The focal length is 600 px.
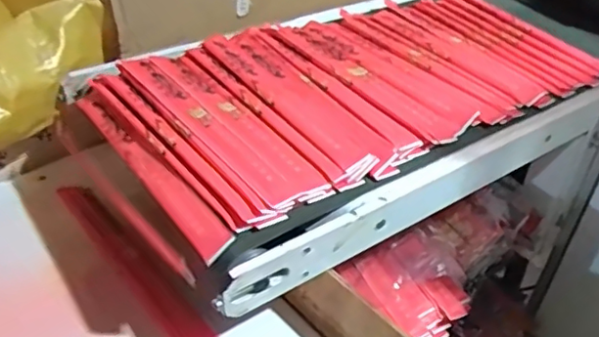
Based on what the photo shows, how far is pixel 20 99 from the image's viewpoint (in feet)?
2.114

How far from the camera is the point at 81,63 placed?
0.717 metres

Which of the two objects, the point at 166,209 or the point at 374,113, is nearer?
the point at 166,209

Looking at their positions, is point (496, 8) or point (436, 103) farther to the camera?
point (496, 8)

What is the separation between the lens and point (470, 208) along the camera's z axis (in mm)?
795

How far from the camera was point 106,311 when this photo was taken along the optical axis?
0.847 meters

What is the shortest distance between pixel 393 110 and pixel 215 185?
0.212 m

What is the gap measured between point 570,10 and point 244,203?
2.099 ft

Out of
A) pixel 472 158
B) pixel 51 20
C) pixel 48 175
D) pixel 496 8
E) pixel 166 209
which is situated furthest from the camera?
pixel 496 8

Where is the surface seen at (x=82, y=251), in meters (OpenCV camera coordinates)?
(-0.281, 0.109, 0.818)

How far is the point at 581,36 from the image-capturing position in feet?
2.762

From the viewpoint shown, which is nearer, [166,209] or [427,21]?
[166,209]

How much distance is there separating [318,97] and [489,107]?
193 millimetres

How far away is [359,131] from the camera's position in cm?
60.3

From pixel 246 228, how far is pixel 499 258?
1.420ft

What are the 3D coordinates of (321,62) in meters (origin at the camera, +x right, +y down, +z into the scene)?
(0.027, -0.124, 0.707)

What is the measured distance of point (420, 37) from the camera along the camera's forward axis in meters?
0.781

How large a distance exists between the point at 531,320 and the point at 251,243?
0.655m

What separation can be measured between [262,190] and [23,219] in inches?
14.33

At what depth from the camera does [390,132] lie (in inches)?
23.91

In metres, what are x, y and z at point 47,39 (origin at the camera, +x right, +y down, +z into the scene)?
(-0.273, -0.140, 0.694)

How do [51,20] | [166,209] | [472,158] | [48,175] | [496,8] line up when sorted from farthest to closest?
[496,8] → [48,175] → [51,20] → [472,158] → [166,209]

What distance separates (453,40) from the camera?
0.784 metres
